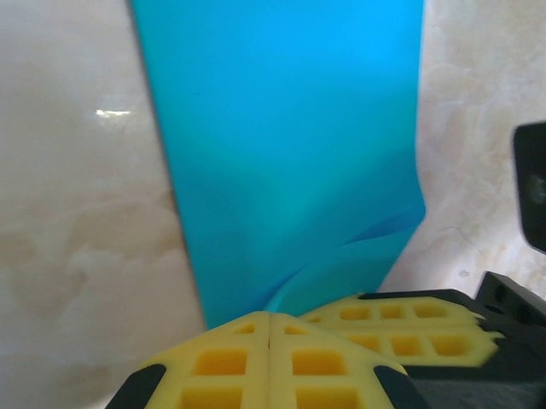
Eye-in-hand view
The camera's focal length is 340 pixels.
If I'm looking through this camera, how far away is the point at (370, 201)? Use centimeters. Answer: The depth is 12.2 centimeters.
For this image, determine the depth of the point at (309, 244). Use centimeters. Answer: About 11.0 centimeters.
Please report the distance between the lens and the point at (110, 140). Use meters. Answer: About 0.069 meters from the camera.
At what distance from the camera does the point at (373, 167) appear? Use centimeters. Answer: That's 11.8 centimeters.
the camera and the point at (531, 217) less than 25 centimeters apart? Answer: Yes.
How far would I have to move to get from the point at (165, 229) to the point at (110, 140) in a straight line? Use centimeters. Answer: 2.4 centimeters
